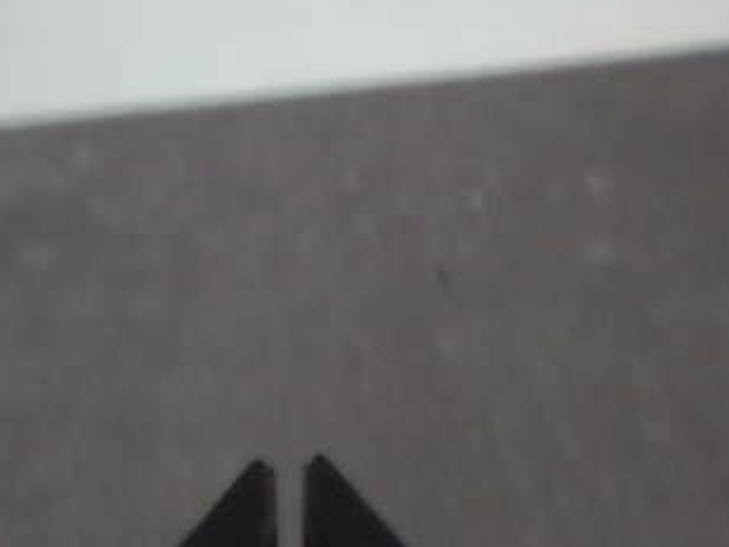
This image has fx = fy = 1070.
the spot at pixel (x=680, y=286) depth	48.6 centimeters
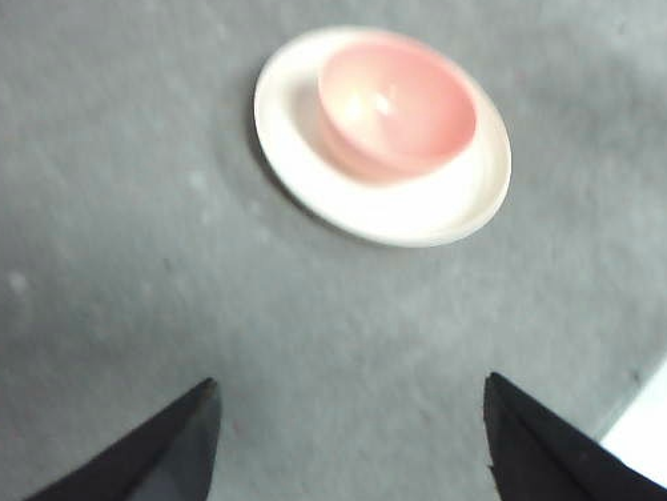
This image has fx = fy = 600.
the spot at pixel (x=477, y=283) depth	43.2 centimeters
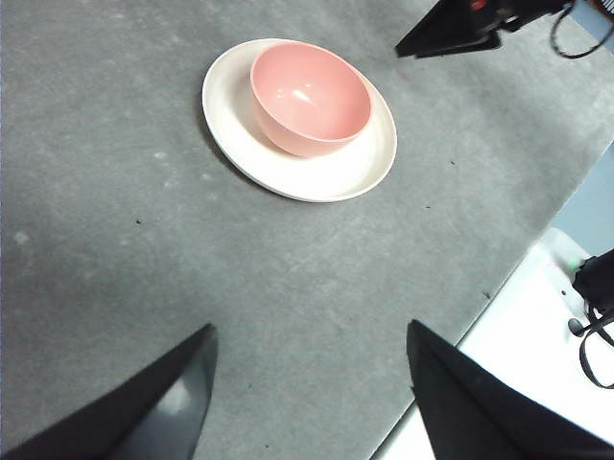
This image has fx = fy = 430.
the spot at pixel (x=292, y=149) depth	40.3 centimeters
